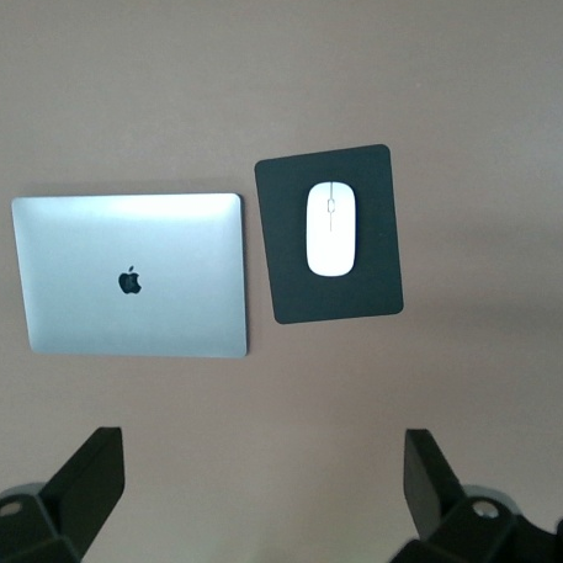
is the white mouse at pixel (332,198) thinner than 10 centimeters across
yep
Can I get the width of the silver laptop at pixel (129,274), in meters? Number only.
0.209
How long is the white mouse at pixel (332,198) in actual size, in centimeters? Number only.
11.4
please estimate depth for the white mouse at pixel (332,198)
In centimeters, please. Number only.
56.5
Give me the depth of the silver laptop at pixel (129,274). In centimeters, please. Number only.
61.9
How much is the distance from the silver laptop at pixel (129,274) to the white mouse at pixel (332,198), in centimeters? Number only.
27.8
